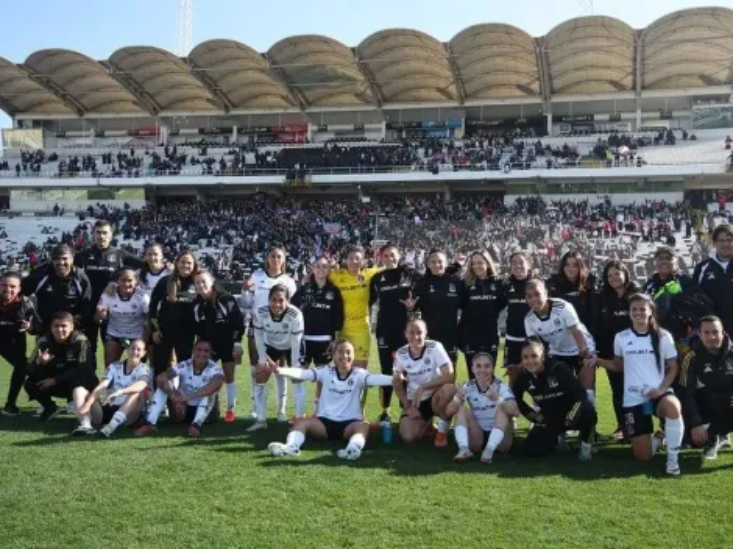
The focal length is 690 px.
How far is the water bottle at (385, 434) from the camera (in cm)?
641.8
